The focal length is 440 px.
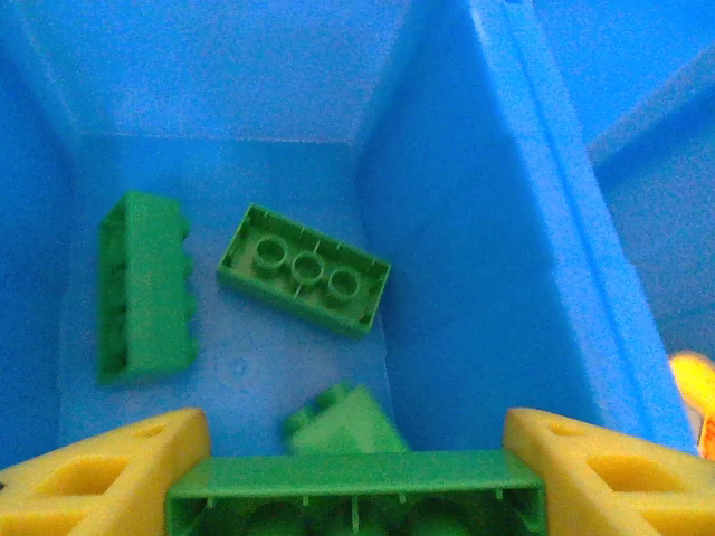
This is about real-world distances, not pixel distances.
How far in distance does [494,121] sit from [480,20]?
0.03 m

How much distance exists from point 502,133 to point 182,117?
0.14 meters

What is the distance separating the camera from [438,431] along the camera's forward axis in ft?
0.50

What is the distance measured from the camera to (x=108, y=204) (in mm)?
179

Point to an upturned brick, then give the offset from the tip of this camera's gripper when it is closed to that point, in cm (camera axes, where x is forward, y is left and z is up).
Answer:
(304, 270), offset (8.8, 2.0, 3.5)

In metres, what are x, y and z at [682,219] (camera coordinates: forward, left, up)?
(0.220, -0.168, 0.025)

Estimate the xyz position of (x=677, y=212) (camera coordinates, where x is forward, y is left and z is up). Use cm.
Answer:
(22.2, -16.7, 2.9)

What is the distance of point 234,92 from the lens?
0.18m

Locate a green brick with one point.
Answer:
(334, 479)

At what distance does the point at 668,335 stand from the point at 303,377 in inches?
7.56

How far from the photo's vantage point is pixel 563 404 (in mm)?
98

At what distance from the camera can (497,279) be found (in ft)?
0.39

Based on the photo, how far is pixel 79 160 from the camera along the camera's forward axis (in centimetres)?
18.1

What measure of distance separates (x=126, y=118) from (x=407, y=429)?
0.17m

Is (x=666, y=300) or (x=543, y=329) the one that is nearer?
(x=543, y=329)

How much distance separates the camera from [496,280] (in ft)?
0.39

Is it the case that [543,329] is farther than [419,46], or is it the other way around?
[419,46]

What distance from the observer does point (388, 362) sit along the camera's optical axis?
187 mm

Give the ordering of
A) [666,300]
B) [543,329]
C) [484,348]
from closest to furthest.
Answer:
[543,329] < [484,348] < [666,300]
